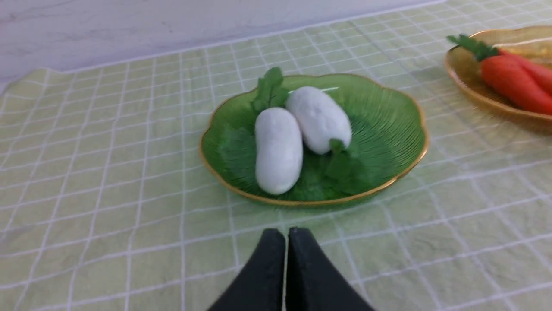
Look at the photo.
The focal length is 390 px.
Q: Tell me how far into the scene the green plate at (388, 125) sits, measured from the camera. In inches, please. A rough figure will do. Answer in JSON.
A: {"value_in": 18}
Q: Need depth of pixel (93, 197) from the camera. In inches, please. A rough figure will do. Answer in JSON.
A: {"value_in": 17}
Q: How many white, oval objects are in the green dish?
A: There are two white, oval objects in the green dish.
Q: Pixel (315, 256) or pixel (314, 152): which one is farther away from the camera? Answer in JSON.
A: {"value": "pixel (314, 152)"}
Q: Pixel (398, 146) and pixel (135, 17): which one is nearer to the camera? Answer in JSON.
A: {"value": "pixel (398, 146)"}
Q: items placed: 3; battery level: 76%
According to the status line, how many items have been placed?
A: 3 items
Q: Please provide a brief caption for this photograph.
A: Tabletop with two dishes of produce
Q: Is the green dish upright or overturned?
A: Upright
